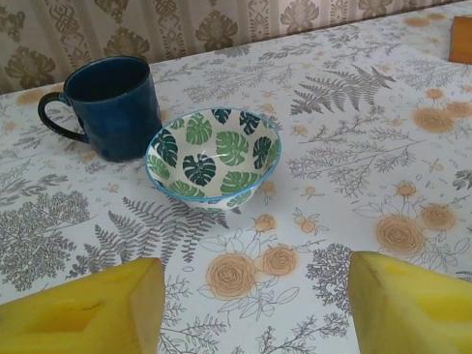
1. Suppose the picture is rotated 270 degrees counterclockwise. Is the blue mug then in the bottom or top half?
a) top
b) bottom
a)
2. Which way, left or right, should the blue mug be pushed, as seen from the camera, to bring it to the middle of the picture?
a) right
b) left
a)
